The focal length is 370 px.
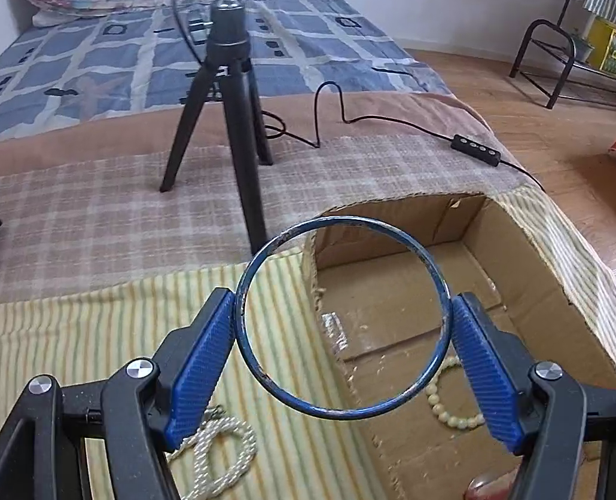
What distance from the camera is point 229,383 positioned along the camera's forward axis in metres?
0.233

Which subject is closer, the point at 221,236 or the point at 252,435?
the point at 252,435

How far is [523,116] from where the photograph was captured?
1272 mm

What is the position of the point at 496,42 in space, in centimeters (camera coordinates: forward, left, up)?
(160.7, -103.3, 112.8)

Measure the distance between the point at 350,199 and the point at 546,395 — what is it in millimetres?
306

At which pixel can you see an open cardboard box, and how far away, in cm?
(533,257), 25.1 cm

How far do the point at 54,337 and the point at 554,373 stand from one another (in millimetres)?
299

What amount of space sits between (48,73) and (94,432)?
714mm

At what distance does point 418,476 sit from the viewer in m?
0.196

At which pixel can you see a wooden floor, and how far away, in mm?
(609, 195), 1004 mm

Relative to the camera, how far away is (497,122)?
1196 millimetres

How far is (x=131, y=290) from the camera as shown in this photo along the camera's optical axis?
0.262 metres

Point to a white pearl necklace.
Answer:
(220,457)

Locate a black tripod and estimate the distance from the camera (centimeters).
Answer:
[238,113], 24.4 centimeters

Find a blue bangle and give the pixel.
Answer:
[342,413]

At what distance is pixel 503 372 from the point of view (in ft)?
0.249

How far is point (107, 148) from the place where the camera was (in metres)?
0.367

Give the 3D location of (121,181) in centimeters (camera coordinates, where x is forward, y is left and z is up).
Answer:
(33.9, 19.3, 6.4)

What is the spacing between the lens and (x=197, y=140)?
392mm

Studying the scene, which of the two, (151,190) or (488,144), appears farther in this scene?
(488,144)

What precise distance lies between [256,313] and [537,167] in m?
1.156

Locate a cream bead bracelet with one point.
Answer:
(444, 401)

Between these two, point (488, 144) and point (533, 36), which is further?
point (533, 36)
